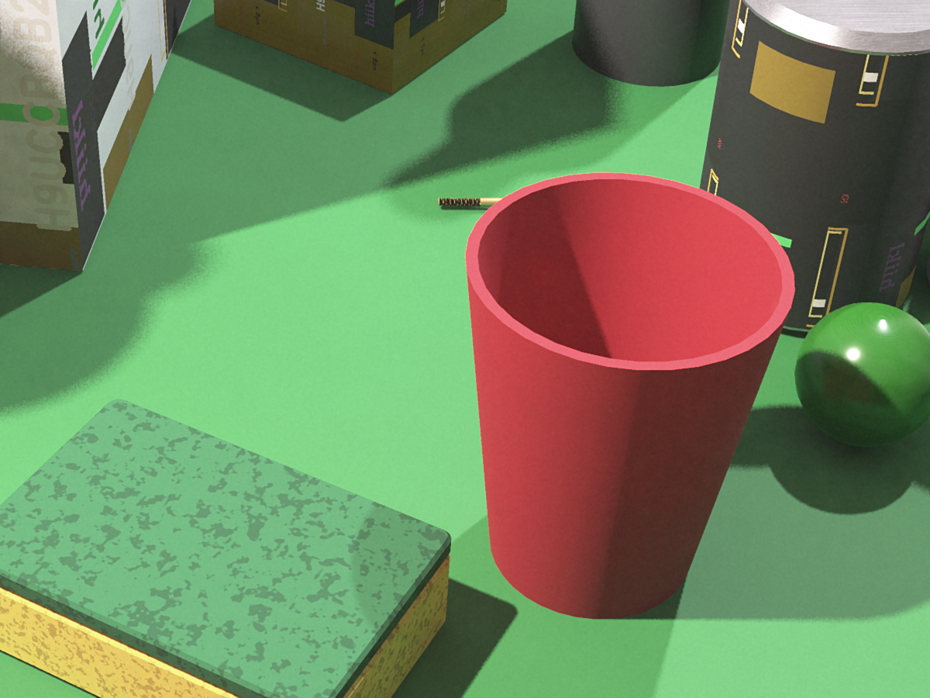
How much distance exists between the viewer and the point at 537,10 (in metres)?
0.733

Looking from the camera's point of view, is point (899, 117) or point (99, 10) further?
point (99, 10)

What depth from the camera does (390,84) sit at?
2.203 feet

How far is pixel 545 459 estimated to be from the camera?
435 millimetres

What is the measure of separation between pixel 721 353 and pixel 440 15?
12.16 inches

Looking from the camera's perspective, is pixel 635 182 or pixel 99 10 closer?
pixel 635 182

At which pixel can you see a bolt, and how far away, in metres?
(469, 202), 0.616 metres

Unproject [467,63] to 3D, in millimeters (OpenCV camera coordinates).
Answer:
(1, -112, 696)

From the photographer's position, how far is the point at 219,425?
20.68 inches

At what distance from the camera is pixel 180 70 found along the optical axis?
0.680 metres

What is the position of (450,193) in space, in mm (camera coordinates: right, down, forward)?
(-5, -55, 626)

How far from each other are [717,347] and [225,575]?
0.142 meters

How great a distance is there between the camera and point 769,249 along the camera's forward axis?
0.444 metres

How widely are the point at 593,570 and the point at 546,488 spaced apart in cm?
3.1

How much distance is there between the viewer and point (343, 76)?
2.242 feet

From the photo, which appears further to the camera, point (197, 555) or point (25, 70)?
point (25, 70)

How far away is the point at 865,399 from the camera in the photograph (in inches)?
19.95

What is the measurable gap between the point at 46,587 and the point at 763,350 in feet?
0.593

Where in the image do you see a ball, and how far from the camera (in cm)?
(866, 374), 50.6 cm
